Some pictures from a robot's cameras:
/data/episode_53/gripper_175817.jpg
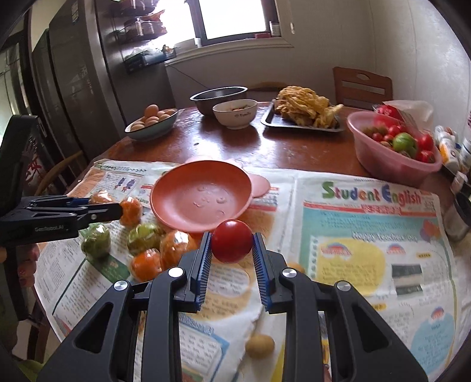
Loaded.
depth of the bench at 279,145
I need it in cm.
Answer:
About 35.9 centimetres.
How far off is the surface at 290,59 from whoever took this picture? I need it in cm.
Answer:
About 95.1 centimetres.
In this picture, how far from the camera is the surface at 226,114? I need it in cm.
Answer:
About 40.3 centimetres.
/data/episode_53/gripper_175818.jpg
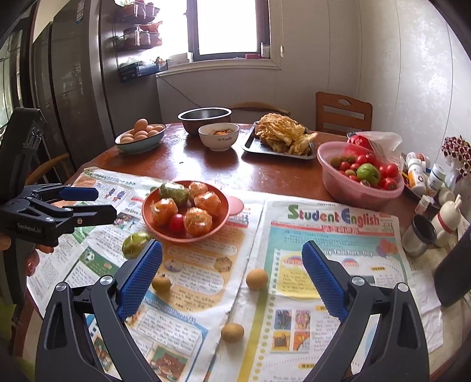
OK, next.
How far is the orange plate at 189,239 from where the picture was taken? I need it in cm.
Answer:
About 23.0 centimetres.
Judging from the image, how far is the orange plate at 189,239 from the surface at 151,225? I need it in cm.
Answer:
About 7.8 centimetres.
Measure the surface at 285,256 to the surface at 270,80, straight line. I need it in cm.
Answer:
About 123.8 centimetres.
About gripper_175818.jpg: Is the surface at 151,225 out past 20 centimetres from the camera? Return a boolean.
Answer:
True
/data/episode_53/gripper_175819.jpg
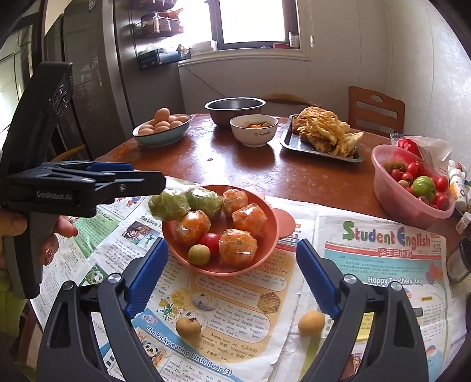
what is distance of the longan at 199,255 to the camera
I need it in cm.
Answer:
About 17.9 centimetres.
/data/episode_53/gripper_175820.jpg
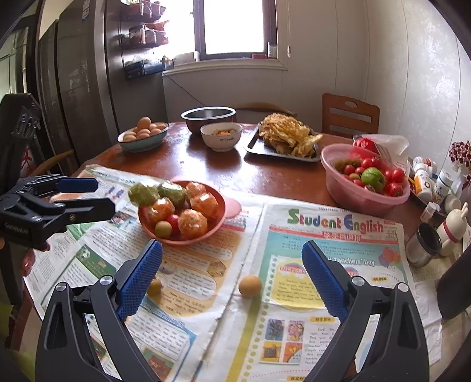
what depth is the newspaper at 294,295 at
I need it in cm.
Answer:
About 18.8 centimetres.
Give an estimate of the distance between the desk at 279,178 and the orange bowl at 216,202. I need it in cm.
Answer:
About 17.3 centimetres.
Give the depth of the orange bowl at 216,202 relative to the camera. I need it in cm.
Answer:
About 27.6 centimetres.
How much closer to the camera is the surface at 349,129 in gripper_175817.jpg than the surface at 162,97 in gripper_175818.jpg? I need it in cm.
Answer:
82.0 centimetres.
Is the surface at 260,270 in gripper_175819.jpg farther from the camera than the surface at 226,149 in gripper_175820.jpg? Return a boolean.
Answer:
False
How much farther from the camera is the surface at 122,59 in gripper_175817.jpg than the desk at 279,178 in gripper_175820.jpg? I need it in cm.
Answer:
27.6 centimetres.
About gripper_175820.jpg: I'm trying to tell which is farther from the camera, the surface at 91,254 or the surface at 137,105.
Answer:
The surface at 137,105.
